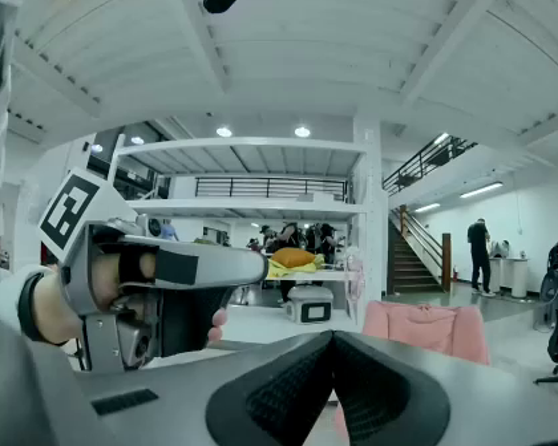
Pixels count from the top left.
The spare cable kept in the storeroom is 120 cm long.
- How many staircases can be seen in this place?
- Just one
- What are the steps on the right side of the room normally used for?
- Walking between floors
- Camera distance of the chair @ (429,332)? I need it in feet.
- around 2.4 ft
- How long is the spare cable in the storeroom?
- The spare cable is 120 cm long.
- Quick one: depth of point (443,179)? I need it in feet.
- around 10.9 ft
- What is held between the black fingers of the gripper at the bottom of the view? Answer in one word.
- Nothing
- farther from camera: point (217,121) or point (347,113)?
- point (217,121)
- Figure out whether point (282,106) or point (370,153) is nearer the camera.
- point (370,153)
